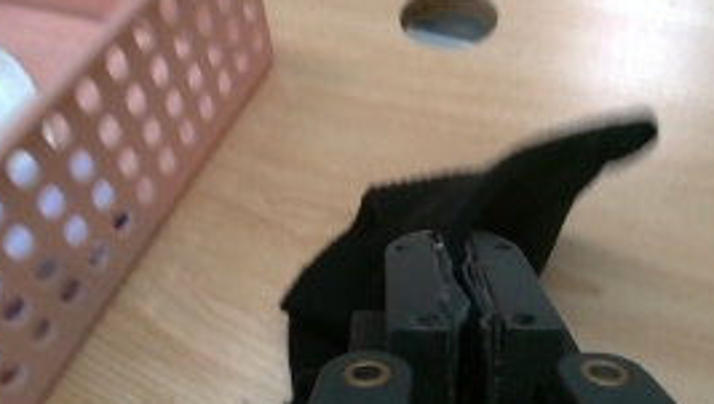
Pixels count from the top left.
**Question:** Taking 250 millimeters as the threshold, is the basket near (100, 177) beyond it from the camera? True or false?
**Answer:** False.

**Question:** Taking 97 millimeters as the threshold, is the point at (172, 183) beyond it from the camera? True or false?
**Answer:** True.

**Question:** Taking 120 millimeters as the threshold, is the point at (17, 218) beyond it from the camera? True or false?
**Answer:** True.

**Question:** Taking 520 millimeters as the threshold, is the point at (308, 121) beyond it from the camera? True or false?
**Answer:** False.

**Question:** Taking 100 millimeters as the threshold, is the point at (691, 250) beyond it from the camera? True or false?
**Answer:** True.

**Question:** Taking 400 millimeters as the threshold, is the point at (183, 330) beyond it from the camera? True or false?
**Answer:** False.

